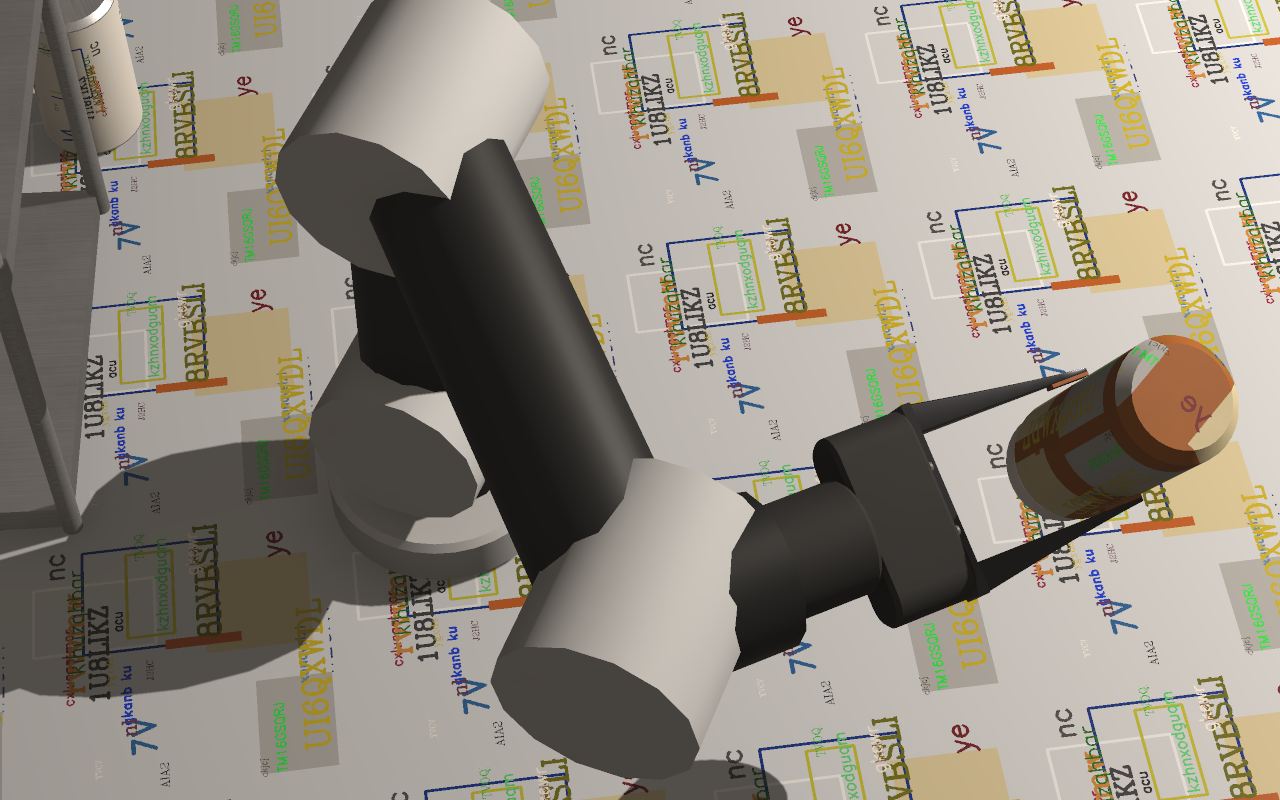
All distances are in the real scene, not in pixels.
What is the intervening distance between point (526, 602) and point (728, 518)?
0.10 m

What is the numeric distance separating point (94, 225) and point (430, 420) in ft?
1.24

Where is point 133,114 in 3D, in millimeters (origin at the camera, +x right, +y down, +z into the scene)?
(-337, -190, 1881)

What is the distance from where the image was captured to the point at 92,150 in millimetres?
1808

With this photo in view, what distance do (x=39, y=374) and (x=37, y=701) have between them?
227mm

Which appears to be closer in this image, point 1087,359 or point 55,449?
point 55,449

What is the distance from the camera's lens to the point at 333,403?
1579 millimetres

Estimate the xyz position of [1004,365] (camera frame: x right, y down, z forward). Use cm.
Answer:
(22.8, -2.2, 176.6)

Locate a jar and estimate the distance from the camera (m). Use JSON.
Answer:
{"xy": [1123, 429], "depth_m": 1.364}

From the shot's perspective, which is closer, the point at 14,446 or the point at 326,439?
the point at 326,439

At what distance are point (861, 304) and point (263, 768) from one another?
1.598ft

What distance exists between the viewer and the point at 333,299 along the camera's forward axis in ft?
5.93

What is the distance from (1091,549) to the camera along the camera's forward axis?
66.18 inches

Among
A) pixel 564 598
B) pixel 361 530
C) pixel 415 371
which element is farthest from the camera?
pixel 361 530

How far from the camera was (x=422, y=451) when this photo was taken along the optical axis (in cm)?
158.4

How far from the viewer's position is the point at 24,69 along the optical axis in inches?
64.26

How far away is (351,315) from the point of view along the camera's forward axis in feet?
5.90

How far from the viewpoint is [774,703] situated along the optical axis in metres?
1.62
